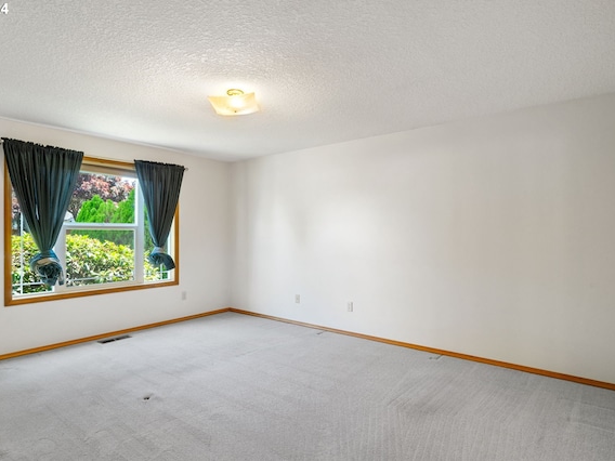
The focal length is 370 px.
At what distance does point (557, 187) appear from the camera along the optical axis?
3299 mm

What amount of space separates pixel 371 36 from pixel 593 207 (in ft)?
8.01

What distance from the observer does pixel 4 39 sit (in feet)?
7.25

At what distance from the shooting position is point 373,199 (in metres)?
4.47

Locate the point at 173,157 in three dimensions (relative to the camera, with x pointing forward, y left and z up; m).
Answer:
(5.27, 1.93, 1.05)

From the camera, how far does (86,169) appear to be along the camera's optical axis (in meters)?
4.38

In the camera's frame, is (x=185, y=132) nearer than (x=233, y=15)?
No

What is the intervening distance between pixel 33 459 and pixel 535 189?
13.8 feet

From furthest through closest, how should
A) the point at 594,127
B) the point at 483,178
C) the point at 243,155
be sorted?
the point at 243,155
the point at 483,178
the point at 594,127

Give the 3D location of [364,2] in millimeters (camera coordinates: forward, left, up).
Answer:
(1877, -289, 1163)

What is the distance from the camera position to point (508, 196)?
11.6 feet

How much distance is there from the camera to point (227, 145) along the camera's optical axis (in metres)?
4.88

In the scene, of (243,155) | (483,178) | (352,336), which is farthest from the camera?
(243,155)

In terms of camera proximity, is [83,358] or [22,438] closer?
[22,438]

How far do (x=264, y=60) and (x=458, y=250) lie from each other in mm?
2673

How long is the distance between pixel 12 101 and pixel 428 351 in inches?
184

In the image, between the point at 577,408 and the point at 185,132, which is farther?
the point at 185,132

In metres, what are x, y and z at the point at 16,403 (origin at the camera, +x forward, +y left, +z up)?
(2.71, 2.15, -1.28)

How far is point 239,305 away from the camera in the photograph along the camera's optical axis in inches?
233

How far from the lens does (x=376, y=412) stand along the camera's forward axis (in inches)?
102

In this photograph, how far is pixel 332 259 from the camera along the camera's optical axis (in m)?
4.85

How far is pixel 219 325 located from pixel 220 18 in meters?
3.99

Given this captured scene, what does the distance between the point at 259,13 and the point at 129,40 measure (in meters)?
0.88
